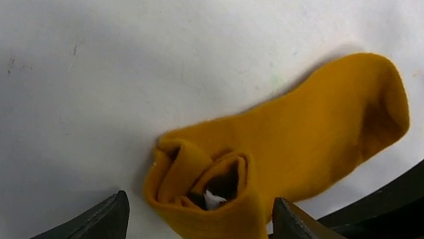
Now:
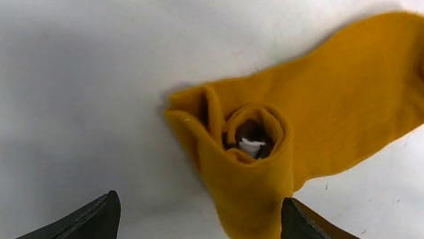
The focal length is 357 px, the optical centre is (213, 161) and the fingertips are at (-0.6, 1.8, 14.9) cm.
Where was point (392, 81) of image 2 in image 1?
[358, 114]
